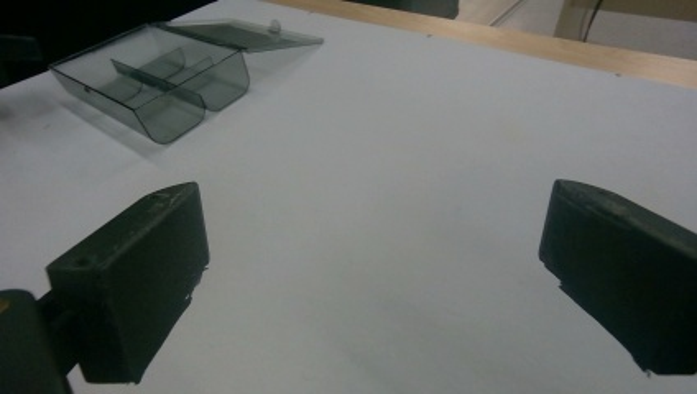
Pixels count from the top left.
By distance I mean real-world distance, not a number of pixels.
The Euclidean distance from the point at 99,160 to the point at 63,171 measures 3.1 centimeters.
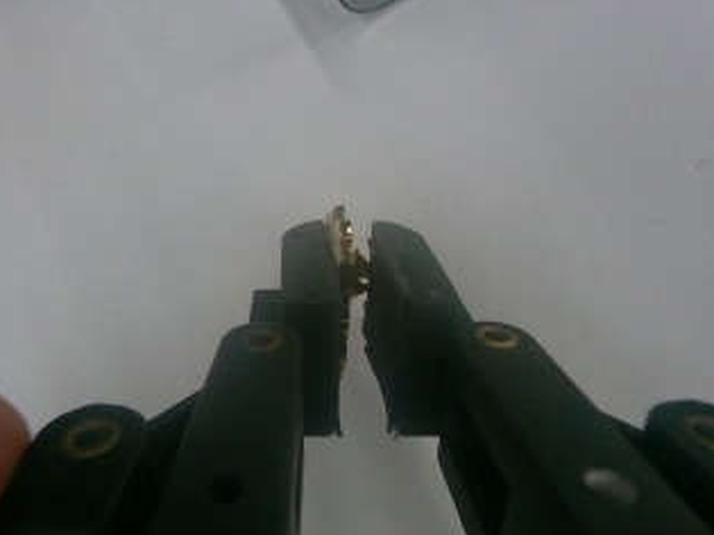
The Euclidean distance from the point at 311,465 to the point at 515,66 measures 13.8 centimeters.
